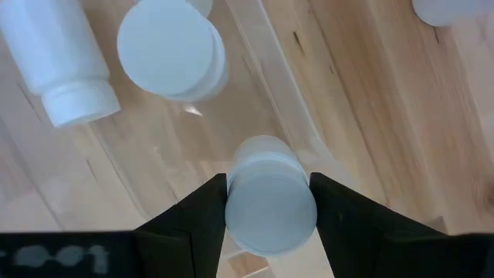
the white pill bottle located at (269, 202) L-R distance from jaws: Left: 2 millimeters
